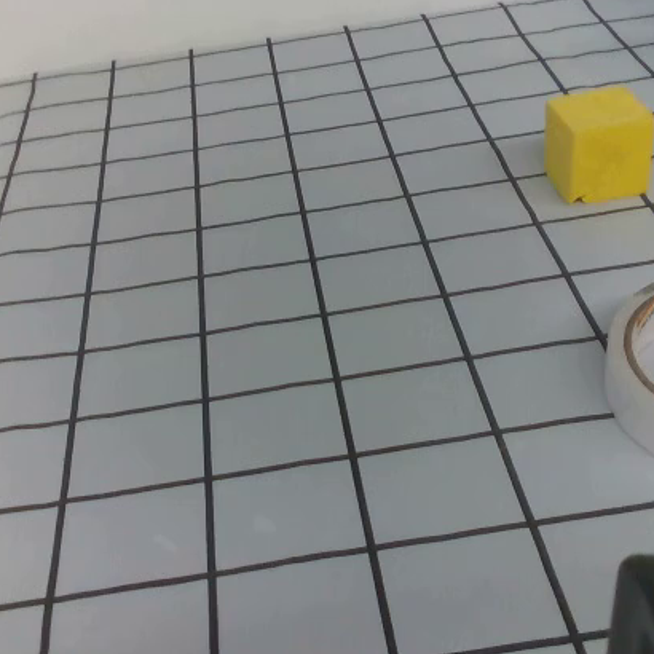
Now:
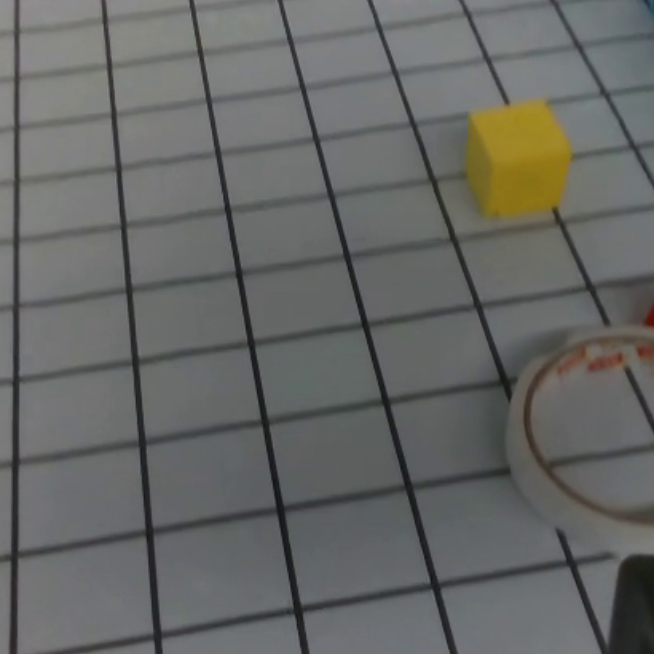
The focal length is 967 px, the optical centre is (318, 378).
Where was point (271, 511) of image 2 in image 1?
[343, 457]
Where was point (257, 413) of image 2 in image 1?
[329, 372]
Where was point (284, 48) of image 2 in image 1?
[361, 93]
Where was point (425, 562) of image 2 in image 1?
[518, 500]
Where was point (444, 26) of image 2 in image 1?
[517, 68]
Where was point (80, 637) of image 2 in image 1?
[127, 573]
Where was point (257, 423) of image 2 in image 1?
[328, 380]
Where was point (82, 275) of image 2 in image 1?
[154, 268]
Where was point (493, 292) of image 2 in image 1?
[582, 265]
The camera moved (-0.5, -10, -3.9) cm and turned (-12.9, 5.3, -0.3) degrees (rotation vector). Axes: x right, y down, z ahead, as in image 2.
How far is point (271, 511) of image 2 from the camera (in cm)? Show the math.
Match in image 1: (343, 457)
Lens distortion: small
Without the rotation = (343, 457) rotated by (12.9, -5.3, 0.3) degrees = (253, 238)
Parallax in y = 238 - 511 = -273 px
Pixels from centre = 238 - 378 = -140 px
Depth = (focal length * move down - pixels from centre * move ahead) / parallax = (967 * (-10) - (-140) * (-3.9)) / (-273) = (-9670 - 546) / (-273) = -10216 / (-273) = 37.4 cm
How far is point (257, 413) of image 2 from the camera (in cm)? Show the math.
Match in image 1: (329, 372)
Lens distortion: small
Without the rotation = (329, 372) rotated by (12.9, -5.3, 0.3) degrees = (239, 149)
Parallax in y = 149 - 413 = -264 px
Pixels from centre = 149 - 378 = -229 px
Depth = (focal length * move down - pixels from centre * move ahead) / parallax = (967 * (-10) - (-229) * (-3.9)) / (-264) = (-9670 - 893.1) / (-264) = -10563.1 / (-264) = 40.0 cm
